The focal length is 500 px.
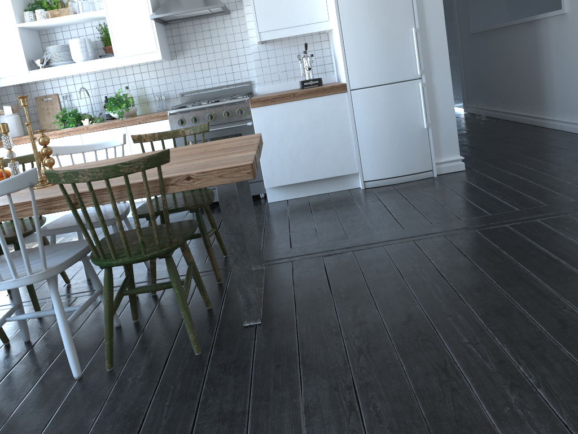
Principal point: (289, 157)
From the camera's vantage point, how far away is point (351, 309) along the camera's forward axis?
83.7 inches

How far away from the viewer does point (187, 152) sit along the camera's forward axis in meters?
2.57

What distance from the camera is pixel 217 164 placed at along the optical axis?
78.9 inches

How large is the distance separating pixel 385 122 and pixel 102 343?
8.67 feet

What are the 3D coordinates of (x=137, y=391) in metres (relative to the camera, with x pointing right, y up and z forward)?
(-0.55, -0.84, 1.79)

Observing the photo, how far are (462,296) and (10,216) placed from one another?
1821mm

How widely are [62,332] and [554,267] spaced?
2.08 metres

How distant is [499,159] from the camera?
433cm

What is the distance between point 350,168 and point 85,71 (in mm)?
2451

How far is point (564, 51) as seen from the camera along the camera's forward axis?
4.83 m

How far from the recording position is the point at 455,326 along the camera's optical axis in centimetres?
186

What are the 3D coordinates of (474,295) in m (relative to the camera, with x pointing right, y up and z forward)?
(0.77, -0.57, 2.06)

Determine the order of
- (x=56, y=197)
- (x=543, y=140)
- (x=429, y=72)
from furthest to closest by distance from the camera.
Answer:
(x=543, y=140) > (x=429, y=72) > (x=56, y=197)

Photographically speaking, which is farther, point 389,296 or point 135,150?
point 135,150

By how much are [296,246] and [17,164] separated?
5.14 ft

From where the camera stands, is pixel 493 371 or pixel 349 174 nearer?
pixel 493 371

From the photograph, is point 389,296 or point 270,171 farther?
point 270,171

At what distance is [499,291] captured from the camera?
81.3 inches

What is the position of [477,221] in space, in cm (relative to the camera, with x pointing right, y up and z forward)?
(110, -37, 290)

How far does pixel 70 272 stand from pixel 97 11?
2261 mm

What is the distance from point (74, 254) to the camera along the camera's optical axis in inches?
81.4

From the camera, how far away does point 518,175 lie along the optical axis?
3.72 m

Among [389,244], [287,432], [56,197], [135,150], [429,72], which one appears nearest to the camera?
[287,432]
